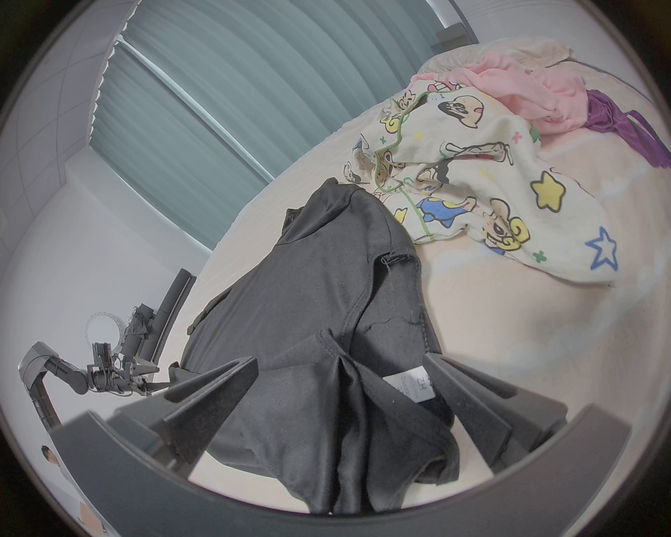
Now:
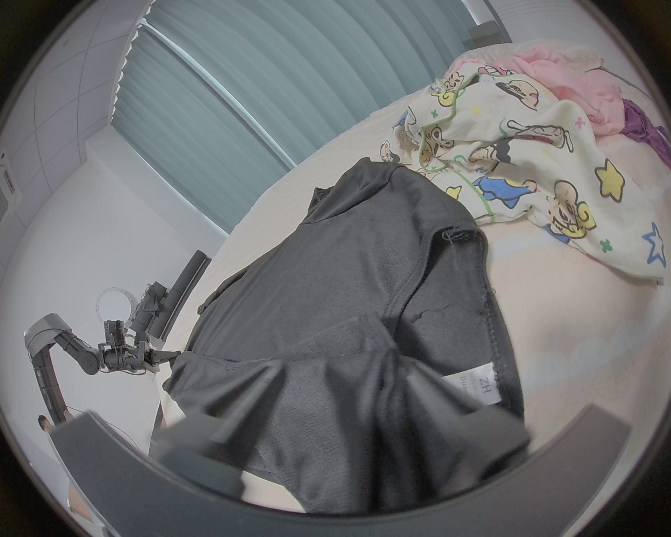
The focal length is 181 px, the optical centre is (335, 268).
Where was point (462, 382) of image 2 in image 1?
[402, 382]
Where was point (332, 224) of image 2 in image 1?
[303, 245]
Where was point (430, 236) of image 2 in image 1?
[372, 261]
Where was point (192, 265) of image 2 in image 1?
[177, 284]
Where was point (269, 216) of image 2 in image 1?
[249, 234]
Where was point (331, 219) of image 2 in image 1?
[302, 240]
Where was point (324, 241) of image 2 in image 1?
[295, 262]
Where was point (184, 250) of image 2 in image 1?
[169, 271]
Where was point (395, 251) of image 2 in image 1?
[351, 271]
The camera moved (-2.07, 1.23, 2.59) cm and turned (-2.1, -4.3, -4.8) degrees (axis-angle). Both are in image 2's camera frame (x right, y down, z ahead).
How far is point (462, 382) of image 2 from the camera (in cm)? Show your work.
Same point in image 1: (402, 382)
Lens distortion: too large to triangulate
Depth by eye: about 6.8 cm
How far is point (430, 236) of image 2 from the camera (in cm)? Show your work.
Same point in image 1: (372, 261)
Lens distortion: too large to triangulate
Depth by eye: about 10.4 cm
